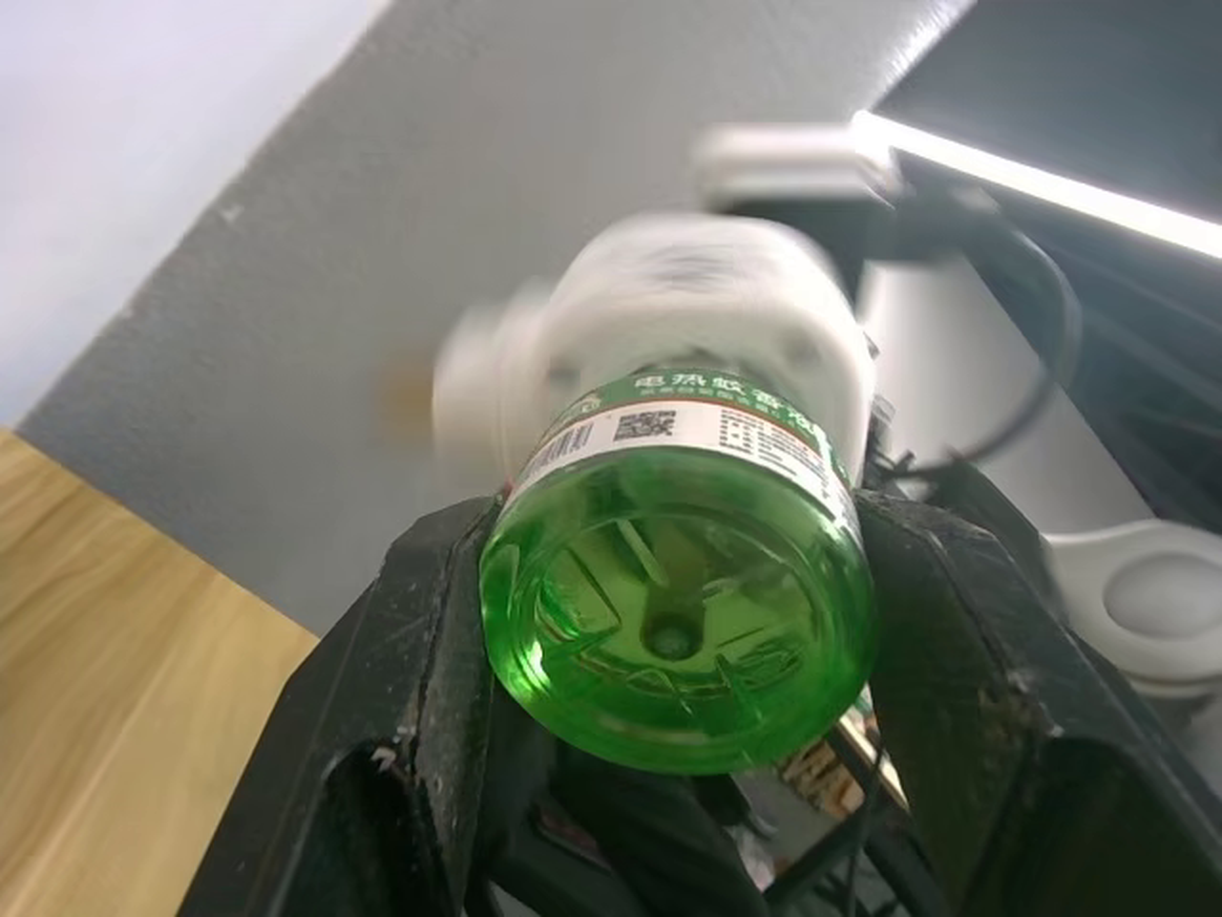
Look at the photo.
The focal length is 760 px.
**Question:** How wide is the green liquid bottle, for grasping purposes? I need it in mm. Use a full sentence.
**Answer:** The real-world width of the green liquid bottle is close to 41 millimeters.

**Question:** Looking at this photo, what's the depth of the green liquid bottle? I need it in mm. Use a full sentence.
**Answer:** The scene depth at the green liquid bottle is 84 millimeters.

